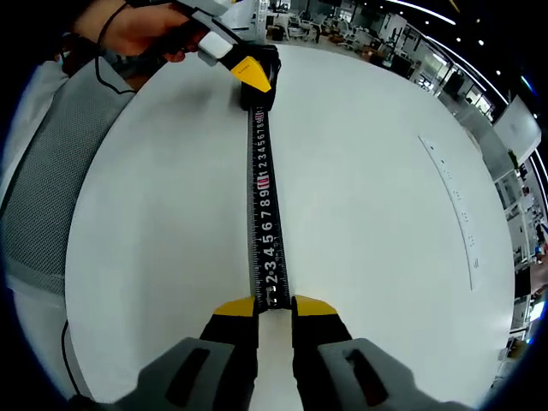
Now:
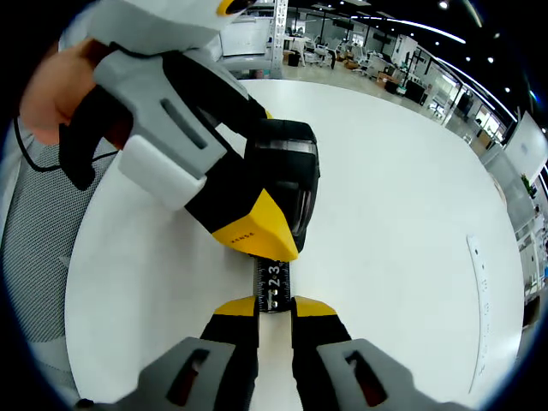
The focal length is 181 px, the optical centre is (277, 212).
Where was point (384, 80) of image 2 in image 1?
[369, 53]
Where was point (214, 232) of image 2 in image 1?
[230, 68]
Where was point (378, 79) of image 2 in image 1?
[364, 52]
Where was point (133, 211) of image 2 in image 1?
[158, 111]
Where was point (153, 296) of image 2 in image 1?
[173, 141]
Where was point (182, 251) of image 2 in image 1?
[198, 117]
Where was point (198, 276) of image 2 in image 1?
[208, 124]
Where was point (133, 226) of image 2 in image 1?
[159, 116]
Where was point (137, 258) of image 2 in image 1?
[162, 128]
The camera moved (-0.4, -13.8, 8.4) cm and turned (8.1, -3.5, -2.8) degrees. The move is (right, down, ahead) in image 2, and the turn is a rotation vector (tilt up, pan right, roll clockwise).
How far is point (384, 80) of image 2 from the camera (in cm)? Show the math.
Match in image 1: (369, 53)
Lens distortion: too large to triangulate
Depth ≈ 292.6 cm
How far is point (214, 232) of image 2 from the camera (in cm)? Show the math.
Match in image 1: (230, 68)
Lens distortion: too large to triangulate
Depth ≈ 7.7 cm
